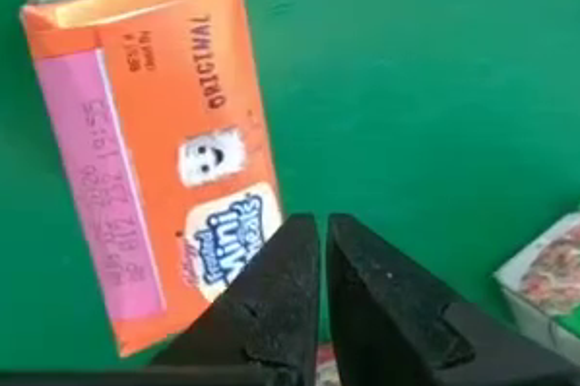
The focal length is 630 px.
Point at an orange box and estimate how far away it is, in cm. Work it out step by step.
Pixel: (136, 35)
Edge pixels: (68, 179), (264, 124)
Apparent span = √((264 - 68)² + (179 - 124)²) = 204 px
Physical span ≈ 4.0 cm
Distance = focal length · physical span / apparent span = 630 · 4.0 / 204 = 12.4 cm
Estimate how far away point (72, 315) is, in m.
0.246
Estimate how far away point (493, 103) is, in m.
0.303
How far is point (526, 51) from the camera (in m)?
0.304
